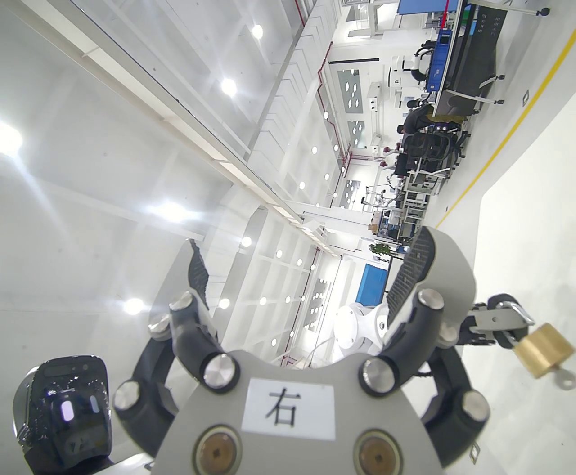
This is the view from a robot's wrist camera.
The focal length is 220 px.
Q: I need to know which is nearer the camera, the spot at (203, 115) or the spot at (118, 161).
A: Should be the spot at (118, 161).
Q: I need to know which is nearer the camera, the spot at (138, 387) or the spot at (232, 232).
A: Should be the spot at (138, 387).
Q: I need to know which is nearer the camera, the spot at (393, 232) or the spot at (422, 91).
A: Should be the spot at (422, 91).
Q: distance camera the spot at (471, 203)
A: Somewhere near 275 centimeters.
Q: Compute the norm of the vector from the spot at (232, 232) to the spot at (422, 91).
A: Roughly 422 centimeters in a straight line.
